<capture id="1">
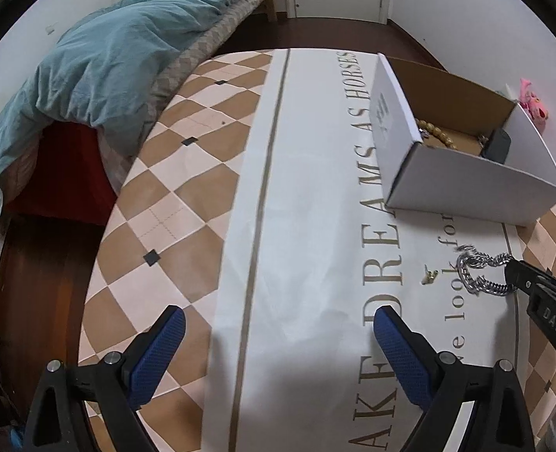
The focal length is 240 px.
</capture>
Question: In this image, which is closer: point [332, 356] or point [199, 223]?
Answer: point [332, 356]

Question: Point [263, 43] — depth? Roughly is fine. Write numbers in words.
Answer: one thousand two hundred eighty-five millimetres

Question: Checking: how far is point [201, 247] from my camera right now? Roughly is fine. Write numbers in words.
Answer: one hundred sixty-eight millimetres

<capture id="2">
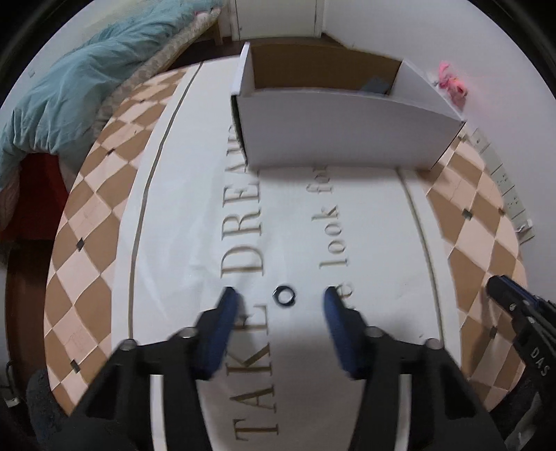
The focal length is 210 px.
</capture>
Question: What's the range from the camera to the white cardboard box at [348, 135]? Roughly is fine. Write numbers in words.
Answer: one hundred thirty-six millimetres

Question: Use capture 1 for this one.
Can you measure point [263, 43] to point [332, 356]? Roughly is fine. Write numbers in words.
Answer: one thousand seven hundred sixty-six millimetres

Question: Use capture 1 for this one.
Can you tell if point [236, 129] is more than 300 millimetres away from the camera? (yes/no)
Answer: no

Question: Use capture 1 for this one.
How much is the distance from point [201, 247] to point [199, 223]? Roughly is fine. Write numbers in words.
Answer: twenty millimetres

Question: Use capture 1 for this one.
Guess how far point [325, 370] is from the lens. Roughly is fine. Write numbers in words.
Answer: one hundred twenty-four millimetres

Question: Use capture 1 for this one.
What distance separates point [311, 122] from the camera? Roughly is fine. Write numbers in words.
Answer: two hundred seventeen millimetres

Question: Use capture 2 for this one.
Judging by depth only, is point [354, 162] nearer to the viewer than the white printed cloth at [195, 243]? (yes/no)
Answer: no

